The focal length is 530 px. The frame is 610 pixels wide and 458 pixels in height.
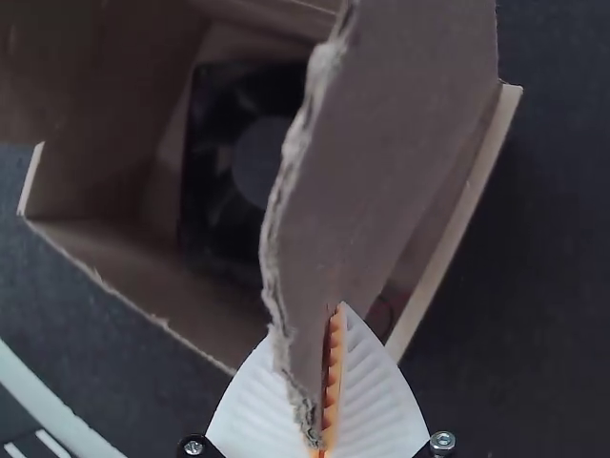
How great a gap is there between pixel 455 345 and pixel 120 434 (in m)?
0.21

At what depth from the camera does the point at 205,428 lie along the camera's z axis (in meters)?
0.28

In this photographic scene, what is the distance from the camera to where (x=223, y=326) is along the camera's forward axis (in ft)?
0.67

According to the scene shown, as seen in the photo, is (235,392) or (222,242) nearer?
(235,392)

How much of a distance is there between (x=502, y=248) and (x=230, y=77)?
151 millimetres

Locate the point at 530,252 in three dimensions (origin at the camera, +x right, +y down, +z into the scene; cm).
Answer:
(10.0, 0.5, 22.3)

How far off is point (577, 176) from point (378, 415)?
16.4 centimetres

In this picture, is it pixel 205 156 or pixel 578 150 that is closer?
pixel 578 150

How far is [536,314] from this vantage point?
0.22m

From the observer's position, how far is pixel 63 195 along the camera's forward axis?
0.21 m

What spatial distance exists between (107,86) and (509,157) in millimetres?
186

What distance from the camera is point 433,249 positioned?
0.23 meters

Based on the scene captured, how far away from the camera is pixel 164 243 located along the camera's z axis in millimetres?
261

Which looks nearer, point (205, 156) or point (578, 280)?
point (578, 280)

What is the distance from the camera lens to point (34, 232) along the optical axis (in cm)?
31.4

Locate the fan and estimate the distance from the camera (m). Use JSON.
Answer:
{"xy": [238, 176], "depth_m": 0.244}

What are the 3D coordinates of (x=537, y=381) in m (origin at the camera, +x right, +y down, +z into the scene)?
(0.108, 0.067, 0.222)

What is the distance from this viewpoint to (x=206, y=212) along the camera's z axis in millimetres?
250
